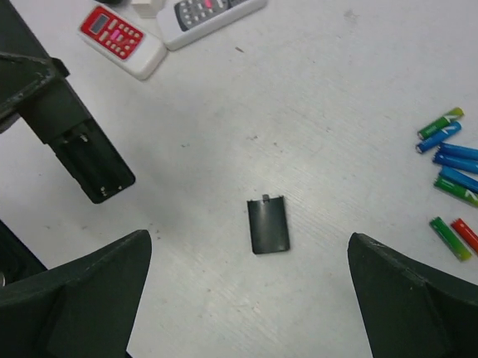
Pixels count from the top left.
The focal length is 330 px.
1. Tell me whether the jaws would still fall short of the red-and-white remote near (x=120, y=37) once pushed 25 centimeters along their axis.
Yes
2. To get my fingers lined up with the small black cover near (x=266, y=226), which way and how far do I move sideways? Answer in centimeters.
1.5 centimeters to the right
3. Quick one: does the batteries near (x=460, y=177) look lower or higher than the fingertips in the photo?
Higher
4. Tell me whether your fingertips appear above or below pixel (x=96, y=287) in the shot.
Above
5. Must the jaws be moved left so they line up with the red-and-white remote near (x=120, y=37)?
Yes
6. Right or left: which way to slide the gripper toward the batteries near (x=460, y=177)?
Right
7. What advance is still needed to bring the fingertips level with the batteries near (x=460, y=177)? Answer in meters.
~0.121 meters
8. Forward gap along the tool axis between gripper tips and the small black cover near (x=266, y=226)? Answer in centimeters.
~11.0 centimeters
